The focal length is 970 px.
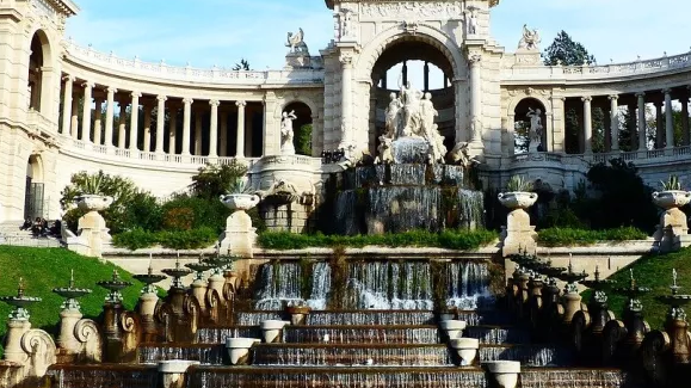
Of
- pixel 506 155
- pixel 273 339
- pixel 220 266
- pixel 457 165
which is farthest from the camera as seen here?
pixel 506 155

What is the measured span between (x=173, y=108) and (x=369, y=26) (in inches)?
724

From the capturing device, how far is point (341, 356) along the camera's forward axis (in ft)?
80.1

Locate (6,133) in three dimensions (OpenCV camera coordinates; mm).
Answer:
(-18625, -3365, 54134)

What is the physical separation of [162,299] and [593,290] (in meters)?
14.1

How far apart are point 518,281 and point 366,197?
54.4 feet

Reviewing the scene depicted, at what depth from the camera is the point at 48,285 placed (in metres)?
33.4

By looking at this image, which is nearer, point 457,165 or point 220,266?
point 220,266

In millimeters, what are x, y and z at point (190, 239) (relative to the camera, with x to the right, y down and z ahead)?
(-6275, 1828, 39731)

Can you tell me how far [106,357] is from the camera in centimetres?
2564

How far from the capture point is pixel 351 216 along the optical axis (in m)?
48.6

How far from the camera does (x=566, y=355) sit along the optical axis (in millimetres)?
25175

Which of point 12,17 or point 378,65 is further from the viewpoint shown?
point 378,65

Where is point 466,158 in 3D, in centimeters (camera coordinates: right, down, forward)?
(730, -217, 5846)

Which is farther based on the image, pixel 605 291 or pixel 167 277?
pixel 167 277

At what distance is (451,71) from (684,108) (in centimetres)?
1884

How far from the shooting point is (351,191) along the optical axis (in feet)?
160

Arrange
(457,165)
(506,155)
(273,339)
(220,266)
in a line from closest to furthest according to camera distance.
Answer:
(273,339)
(220,266)
(457,165)
(506,155)

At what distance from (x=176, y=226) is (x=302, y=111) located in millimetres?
30031

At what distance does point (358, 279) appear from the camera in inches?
1381

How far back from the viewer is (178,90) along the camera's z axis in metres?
72.8

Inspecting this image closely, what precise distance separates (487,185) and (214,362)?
3864 centimetres

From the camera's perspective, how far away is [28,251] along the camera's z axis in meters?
37.3
